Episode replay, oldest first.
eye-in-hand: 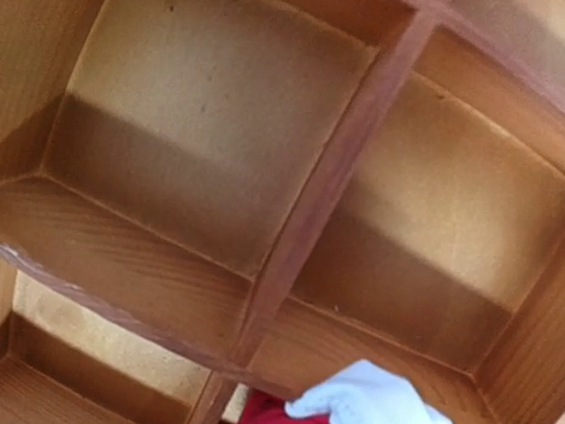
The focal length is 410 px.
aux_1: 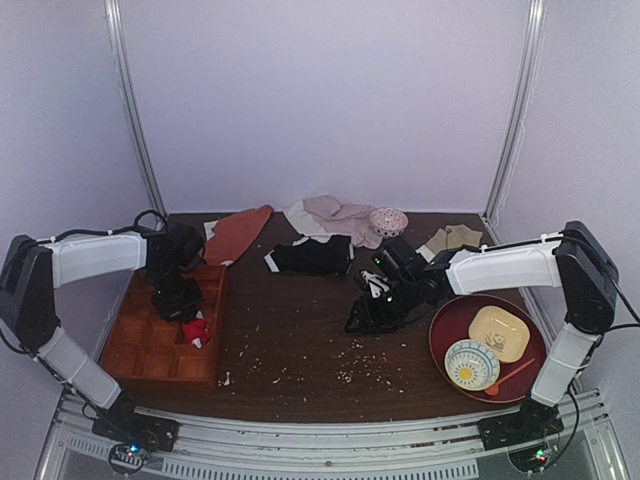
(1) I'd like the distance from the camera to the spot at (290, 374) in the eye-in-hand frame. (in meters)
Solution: About 0.089 m.
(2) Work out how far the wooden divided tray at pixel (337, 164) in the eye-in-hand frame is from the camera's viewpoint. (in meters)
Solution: About 0.072 m.
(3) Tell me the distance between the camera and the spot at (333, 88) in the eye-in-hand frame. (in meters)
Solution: About 0.113 m.
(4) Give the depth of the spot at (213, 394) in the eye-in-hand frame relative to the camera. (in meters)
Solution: About 0.088 m.
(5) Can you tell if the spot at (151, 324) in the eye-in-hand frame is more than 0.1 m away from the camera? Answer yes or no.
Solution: No.
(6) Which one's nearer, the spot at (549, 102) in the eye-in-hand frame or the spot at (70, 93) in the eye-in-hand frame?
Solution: The spot at (549, 102) in the eye-in-hand frame.
